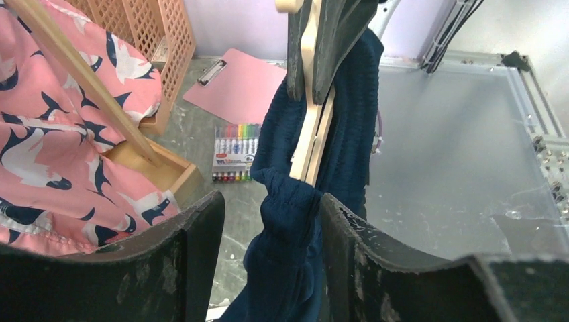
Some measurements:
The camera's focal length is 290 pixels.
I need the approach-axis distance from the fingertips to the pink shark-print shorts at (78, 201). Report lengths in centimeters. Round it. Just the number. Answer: 8
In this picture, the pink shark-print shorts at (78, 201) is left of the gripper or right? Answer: left
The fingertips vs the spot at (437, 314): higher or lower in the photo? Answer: Higher
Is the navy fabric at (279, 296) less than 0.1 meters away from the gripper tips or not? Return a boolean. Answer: True
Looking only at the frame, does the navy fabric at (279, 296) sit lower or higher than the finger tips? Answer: Lower
